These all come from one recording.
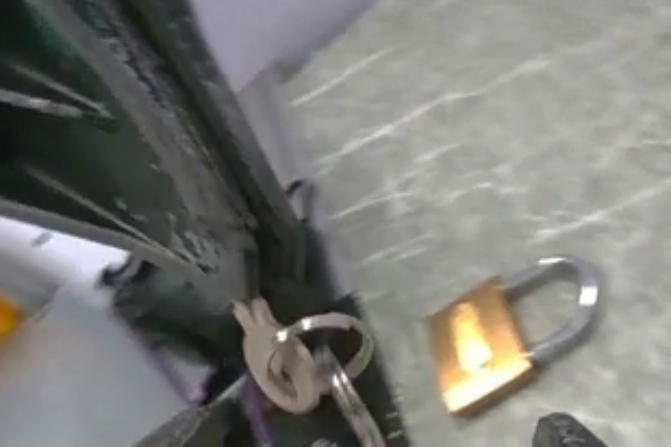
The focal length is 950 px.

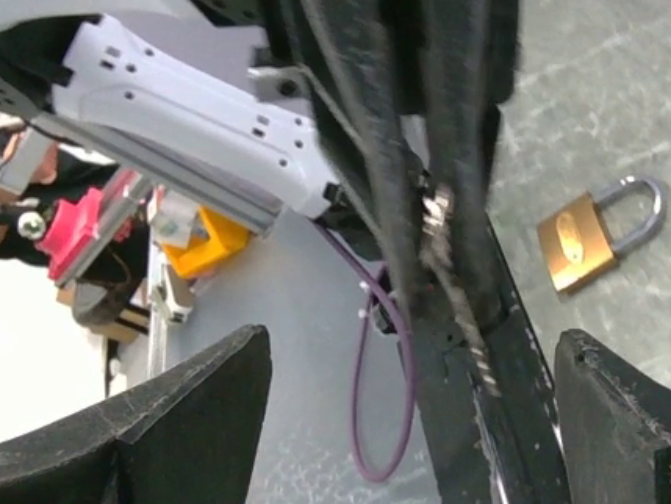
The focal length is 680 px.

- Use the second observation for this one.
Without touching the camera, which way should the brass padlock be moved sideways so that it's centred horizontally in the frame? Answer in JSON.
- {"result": "left"}
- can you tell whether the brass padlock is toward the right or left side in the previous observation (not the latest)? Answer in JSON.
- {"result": "right"}
